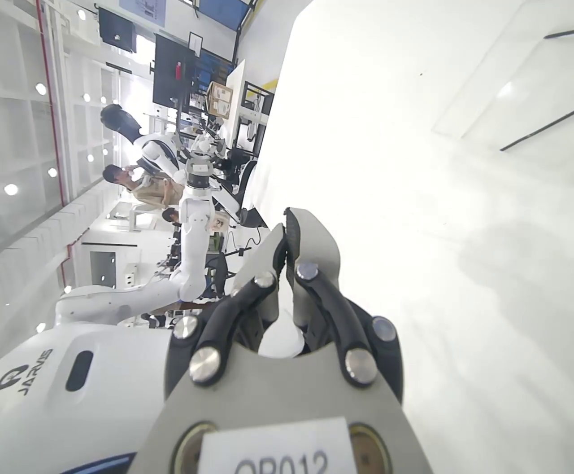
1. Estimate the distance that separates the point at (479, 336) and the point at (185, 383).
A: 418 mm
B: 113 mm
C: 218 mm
C: 218 mm
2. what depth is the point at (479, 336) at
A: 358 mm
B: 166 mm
B: 166 mm
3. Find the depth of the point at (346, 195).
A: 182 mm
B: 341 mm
B: 341 mm
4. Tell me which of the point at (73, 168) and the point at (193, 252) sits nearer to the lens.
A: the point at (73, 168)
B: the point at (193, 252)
B: the point at (193, 252)
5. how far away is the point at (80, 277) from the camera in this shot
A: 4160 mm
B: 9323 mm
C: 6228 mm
A: 4160 mm
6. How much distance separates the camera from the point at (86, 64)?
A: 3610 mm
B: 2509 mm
A: 3610 mm
